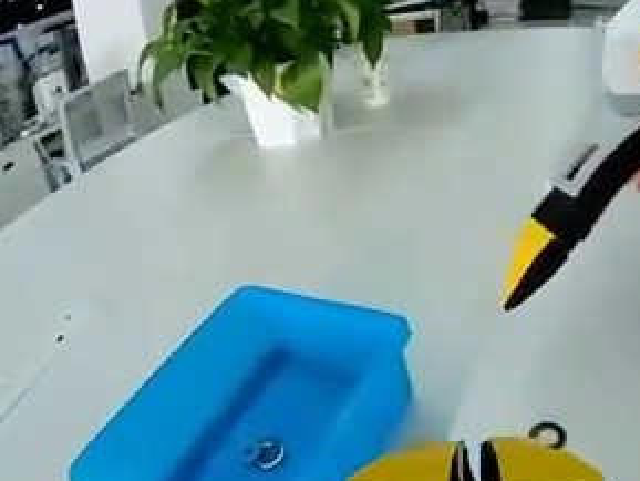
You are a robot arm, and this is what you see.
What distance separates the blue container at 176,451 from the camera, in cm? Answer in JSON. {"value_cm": 24.8}
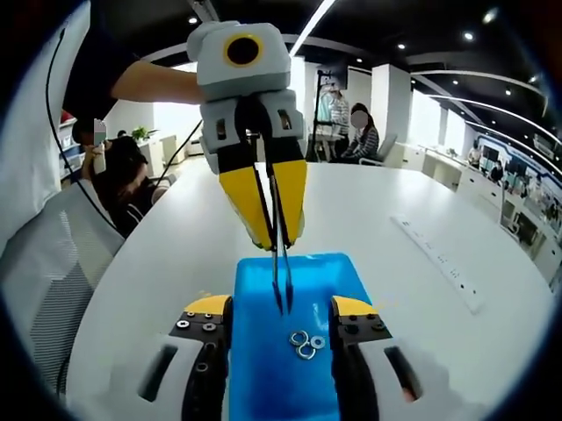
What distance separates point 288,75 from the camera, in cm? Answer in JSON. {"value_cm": 12.2}
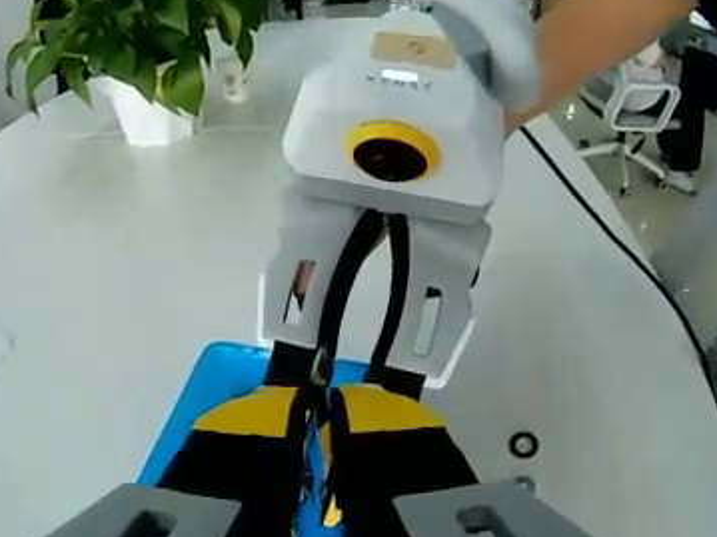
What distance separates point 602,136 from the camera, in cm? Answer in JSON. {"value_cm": 225.0}
